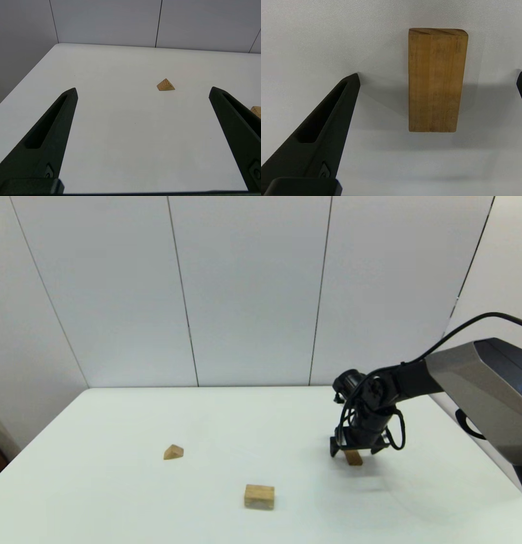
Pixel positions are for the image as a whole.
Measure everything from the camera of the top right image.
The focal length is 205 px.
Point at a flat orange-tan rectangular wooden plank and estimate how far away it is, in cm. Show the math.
Pixel: (438, 80)
Opposite edges: (408, 79), (462, 80)
Size in the image = sqrt((462 - 408)**2 + (80 - 79)**2) = 54 px
Physical size ~ 3.6 cm
Distance from the camera = focal length * physical size / size in the image = 205 * 3.6 / 54 = 13.7 cm
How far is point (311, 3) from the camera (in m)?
0.133
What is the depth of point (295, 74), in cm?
15.2
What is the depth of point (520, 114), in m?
0.180
